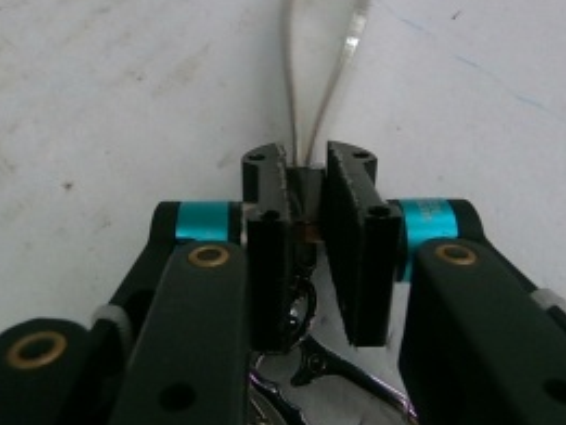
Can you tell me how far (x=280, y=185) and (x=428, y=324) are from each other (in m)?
0.037

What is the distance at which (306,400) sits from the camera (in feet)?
0.307

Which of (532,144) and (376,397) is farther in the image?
(532,144)

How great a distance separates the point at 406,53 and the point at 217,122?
0.057 m

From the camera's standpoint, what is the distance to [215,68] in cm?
12.5

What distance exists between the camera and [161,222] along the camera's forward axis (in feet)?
0.283

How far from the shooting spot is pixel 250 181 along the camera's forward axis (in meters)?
0.097

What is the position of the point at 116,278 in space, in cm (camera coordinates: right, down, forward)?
(-3.6, 1.4, 10.0)

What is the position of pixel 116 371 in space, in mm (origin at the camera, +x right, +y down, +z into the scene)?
(-23, 22, 64)

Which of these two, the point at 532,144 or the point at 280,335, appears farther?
the point at 532,144

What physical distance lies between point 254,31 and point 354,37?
0.028 meters

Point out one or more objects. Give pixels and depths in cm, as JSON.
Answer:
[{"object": "strap", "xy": [326, 33], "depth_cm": 13.3}]

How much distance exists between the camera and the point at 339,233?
3.54 inches

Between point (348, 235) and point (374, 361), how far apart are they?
0.030 m

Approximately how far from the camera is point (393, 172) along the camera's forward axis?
11.6cm

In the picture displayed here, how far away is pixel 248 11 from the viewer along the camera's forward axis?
0.135 metres

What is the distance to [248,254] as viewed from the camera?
0.082 meters

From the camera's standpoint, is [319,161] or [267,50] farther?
[267,50]
